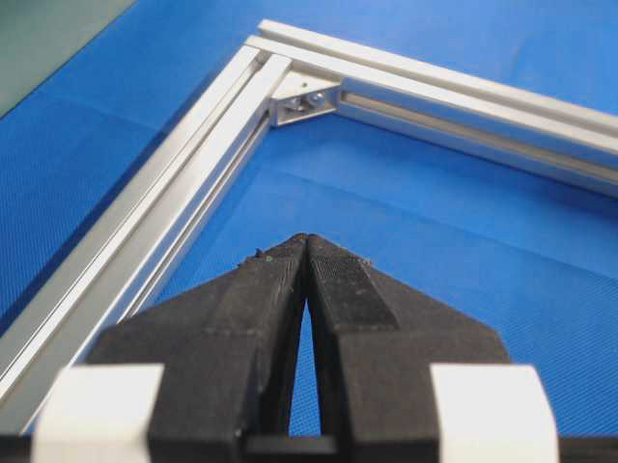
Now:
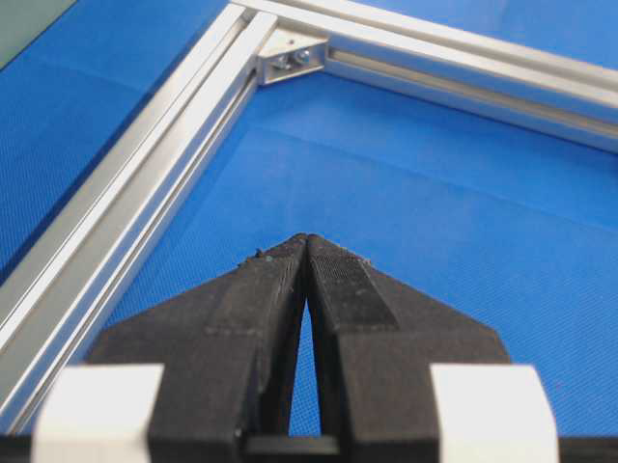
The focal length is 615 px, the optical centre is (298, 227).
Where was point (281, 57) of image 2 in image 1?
[294, 99]
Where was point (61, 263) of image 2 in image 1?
[68, 300]
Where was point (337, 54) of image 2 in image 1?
[350, 97]
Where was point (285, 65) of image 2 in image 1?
[298, 107]
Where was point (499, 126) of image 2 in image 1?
[512, 173]
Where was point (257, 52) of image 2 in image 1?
[270, 94]
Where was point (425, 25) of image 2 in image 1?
[439, 71]
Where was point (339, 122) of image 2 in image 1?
[351, 165]
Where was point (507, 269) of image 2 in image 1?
[521, 317]
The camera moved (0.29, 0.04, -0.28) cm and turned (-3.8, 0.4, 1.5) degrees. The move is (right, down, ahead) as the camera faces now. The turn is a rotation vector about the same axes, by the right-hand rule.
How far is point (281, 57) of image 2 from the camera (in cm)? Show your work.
Same point in image 1: (294, 99)
Lens distortion: small
Corrected for the turn = (294, 99) rotated by (3.8, -0.4, -1.5) degrees = (286, 56)
Parallax in x = 286 - 281 = 5 px, too small to triangulate
Depth by eye ≈ 31.9 cm
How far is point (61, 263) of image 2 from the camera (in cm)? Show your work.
Same point in image 1: (68, 300)
Lens distortion: small
Corrected for the turn = (68, 300) rotated by (3.8, -0.4, -1.5) degrees = (66, 265)
Parallax in x = 66 - 61 = 5 px, too small to triangulate
Depth by eye ≈ 23.0 cm
